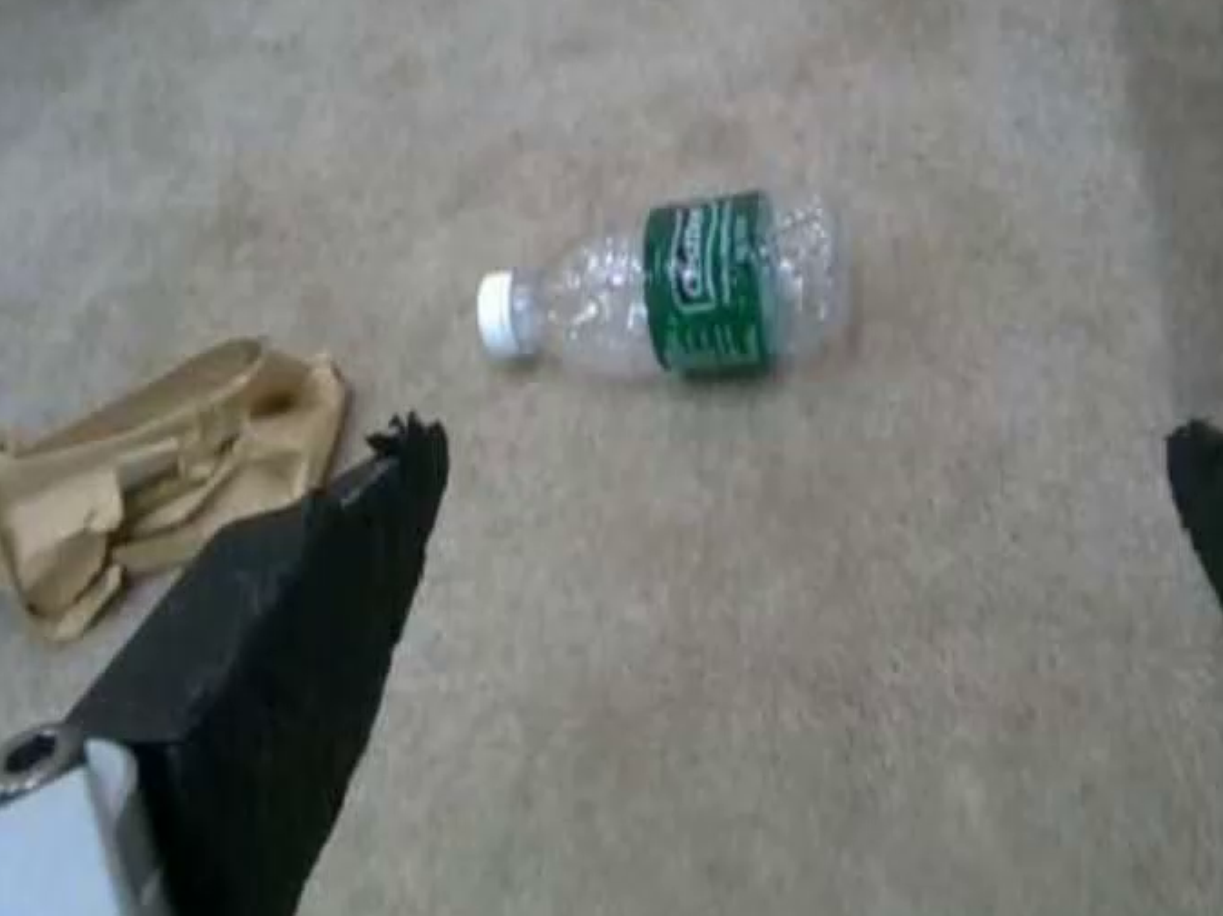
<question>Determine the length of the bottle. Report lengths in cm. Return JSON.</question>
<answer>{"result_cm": 18.4}</answer>
